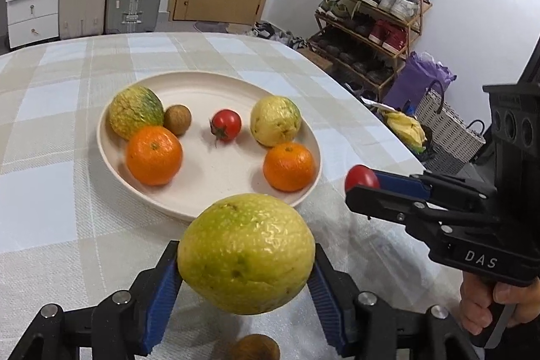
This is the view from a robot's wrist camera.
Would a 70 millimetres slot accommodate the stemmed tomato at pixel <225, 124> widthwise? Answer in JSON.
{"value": true}
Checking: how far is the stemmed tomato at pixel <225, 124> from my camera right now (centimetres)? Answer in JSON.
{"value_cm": 27.5}
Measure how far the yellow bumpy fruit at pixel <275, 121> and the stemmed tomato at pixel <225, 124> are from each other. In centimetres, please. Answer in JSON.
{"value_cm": 5.4}
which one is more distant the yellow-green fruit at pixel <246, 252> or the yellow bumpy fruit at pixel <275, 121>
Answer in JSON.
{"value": "yellow bumpy fruit"}
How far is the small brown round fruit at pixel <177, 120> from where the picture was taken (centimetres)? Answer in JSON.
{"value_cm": 25.9}
